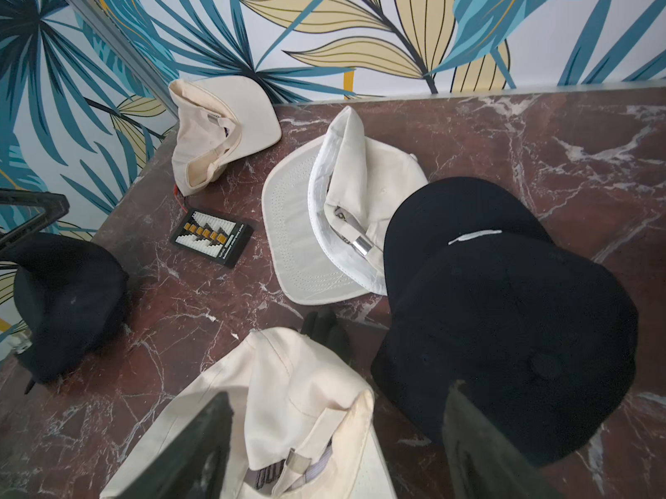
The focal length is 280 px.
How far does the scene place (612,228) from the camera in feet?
0.884

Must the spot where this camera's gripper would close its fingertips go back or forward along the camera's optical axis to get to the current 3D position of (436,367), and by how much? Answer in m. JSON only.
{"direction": "forward", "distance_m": 0.091}

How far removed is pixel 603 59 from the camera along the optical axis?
1.127 ft

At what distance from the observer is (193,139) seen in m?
0.570

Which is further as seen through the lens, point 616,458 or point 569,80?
point 569,80

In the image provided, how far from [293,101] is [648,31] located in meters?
0.529

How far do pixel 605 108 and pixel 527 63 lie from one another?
11.3 centimetres

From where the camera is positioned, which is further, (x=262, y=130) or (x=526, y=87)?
(x=262, y=130)

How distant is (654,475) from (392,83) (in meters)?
0.515

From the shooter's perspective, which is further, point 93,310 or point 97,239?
point 97,239

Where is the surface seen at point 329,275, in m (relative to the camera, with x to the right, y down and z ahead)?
(-0.004, 0.030, 0.342)

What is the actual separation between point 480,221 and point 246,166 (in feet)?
1.353

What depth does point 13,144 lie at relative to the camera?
0.531 metres

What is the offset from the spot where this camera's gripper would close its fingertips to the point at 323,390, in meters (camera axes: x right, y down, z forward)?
(-0.008, 0.047, 0.110)

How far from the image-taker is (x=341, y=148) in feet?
1.082

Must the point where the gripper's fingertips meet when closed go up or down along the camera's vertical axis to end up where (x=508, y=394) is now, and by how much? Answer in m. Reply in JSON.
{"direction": "down", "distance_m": 0.028}

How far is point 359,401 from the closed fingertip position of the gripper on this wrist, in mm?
109

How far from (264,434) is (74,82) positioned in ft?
2.517

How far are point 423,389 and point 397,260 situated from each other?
0.454 feet

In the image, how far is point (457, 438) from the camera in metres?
0.085

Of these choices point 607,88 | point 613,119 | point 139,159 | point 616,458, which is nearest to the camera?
point 616,458

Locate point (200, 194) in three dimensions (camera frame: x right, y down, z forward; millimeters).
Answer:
(-252, -97, 534)

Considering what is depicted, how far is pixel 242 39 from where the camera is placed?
517mm

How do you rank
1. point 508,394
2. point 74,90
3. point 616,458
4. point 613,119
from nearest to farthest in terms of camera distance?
point 508,394, point 616,458, point 613,119, point 74,90

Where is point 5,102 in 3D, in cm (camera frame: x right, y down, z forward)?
(-59.9, -25.1, 51.3)

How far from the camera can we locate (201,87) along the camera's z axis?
0.511 metres

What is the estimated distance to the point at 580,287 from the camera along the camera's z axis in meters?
0.166
